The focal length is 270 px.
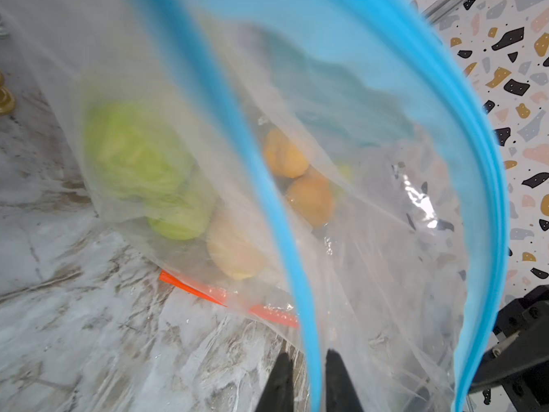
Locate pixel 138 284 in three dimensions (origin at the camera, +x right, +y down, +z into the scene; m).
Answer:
(-0.123, 0.068, 0.275)

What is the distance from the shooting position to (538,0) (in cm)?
50.3

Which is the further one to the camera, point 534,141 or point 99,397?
point 534,141

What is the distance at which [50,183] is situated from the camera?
0.846ft

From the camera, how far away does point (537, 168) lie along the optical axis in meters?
0.52

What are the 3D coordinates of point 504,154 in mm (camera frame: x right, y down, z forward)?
(524, -111, 562)

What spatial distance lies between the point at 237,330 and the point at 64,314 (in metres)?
0.16

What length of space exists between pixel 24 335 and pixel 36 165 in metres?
0.12

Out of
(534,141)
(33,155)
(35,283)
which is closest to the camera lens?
(35,283)

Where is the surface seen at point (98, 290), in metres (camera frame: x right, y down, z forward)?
(-0.147, 0.068, 0.256)

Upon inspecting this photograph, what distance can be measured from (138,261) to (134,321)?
50mm

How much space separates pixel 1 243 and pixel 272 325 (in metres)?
0.25

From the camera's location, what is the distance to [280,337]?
0.35 m

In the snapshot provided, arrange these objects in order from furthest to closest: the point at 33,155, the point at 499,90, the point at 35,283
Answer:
the point at 499,90 > the point at 33,155 > the point at 35,283

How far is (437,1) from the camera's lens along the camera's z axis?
61.9 cm

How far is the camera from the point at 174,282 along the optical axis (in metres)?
0.29

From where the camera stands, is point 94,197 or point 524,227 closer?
point 94,197

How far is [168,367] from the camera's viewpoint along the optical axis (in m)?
0.27

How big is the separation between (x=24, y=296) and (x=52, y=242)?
0.130ft

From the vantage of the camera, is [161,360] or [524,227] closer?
[161,360]

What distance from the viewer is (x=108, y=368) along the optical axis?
9.66 inches

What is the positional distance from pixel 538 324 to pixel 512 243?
21.87 inches

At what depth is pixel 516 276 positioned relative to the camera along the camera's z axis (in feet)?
1.83
